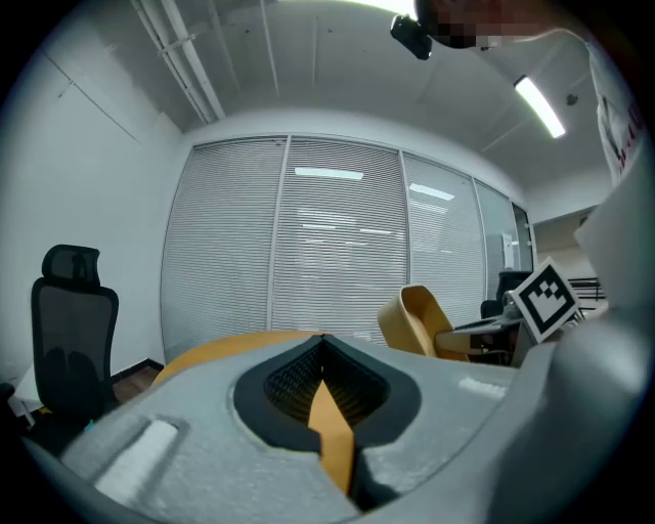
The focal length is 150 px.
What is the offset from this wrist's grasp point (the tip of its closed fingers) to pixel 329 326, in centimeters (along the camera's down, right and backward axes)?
(45.1, 0.2, -99.2)

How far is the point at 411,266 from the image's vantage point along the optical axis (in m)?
1.194

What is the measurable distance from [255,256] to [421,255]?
1366 millimetres

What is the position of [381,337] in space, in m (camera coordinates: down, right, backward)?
(0.624, 0.431, -1.130)

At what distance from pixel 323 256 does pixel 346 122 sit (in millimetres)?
1456

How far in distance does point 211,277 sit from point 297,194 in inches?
37.74

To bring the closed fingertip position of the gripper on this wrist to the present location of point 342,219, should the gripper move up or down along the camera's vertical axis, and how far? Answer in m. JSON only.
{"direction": "up", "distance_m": 0.373}

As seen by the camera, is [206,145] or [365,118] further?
[365,118]

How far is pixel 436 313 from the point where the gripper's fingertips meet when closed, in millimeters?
200

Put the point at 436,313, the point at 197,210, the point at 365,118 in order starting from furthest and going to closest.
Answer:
the point at 365,118 → the point at 197,210 → the point at 436,313

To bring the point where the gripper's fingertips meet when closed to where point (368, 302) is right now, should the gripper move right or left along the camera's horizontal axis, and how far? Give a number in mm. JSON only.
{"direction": "right", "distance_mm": 311}

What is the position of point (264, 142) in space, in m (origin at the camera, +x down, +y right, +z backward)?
(-1.130, -0.607, -1.213)

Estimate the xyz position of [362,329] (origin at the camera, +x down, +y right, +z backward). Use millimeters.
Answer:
(539, 273, -1124)

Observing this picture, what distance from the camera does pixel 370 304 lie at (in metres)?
1.149

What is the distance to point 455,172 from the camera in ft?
4.569

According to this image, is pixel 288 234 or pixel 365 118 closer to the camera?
pixel 288 234

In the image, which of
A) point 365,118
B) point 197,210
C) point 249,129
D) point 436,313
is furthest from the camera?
point 365,118

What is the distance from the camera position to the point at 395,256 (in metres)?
1.204

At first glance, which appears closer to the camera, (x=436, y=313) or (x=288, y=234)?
(x=436, y=313)

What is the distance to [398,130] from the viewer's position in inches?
53.66

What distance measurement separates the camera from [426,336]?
0.210 metres

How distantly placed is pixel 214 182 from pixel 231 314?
1.164 m

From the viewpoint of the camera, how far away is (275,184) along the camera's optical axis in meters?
1.176

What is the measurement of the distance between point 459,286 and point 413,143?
1.612m

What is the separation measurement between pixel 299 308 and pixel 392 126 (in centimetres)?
213.4

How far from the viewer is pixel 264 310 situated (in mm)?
1068

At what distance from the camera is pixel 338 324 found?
3.639 ft
